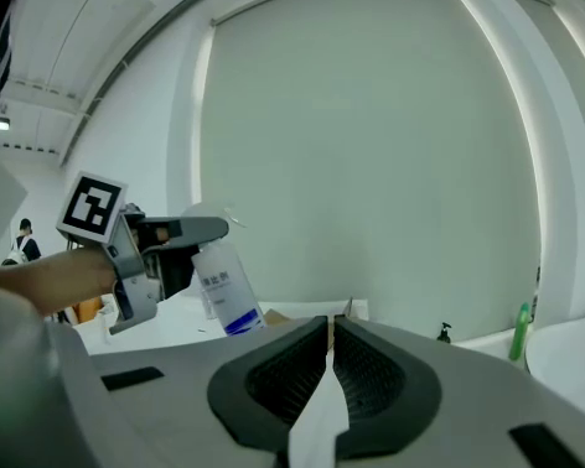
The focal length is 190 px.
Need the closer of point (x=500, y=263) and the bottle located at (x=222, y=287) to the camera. The bottle located at (x=222, y=287)
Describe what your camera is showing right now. I see a bright, mostly white room with a tall, pale grey-green panel or blind in the middle. On the left, an arm reaches in with a second gripper device carrying a square marker, next to a white container with a blue band. My own dark gripper fingers are at the bottom, and a green bottle and a small black pump bottle stand on the right.
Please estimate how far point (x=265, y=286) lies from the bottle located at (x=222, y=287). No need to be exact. 616 mm
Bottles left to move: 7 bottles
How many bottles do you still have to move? 7 bottles
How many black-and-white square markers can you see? I can see one black-and-white square marker.
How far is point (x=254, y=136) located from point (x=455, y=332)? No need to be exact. 1215 mm
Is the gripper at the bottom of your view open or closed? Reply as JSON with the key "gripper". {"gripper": "closed"}
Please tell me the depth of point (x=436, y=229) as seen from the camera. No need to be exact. 542 mm
